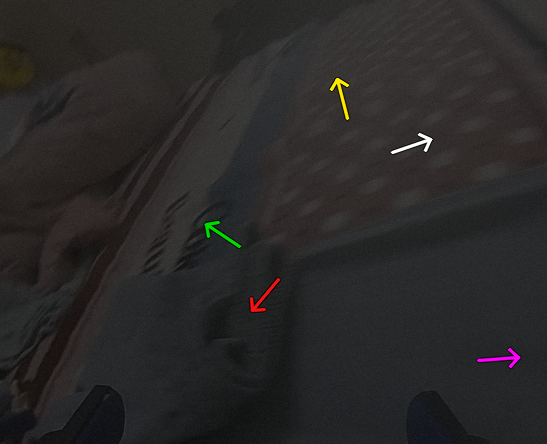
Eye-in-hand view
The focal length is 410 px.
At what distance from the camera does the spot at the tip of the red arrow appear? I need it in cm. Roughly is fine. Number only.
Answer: 24
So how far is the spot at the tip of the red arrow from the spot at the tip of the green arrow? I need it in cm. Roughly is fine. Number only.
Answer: 23
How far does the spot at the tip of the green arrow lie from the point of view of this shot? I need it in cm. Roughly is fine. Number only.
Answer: 46
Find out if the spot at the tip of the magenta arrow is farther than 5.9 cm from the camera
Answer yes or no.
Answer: yes
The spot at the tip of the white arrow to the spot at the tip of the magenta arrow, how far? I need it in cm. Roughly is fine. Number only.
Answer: 19
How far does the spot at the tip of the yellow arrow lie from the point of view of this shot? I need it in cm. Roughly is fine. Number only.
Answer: 52
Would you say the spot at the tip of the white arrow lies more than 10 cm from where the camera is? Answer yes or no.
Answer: yes
